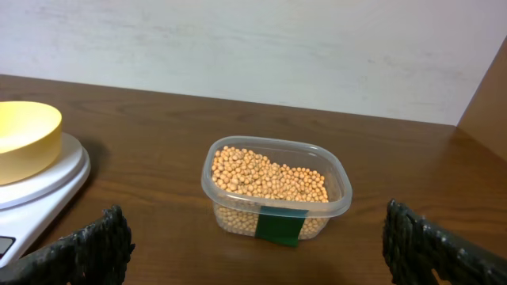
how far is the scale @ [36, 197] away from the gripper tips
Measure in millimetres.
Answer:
286 mm
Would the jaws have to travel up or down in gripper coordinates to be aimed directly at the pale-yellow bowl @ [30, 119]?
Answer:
down
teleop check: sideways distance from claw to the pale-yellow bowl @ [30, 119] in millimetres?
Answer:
274 mm to the left
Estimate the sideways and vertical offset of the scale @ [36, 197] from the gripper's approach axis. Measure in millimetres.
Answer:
227 mm to the left, then 94 mm down
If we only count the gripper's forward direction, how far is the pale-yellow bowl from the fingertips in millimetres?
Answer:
223 mm
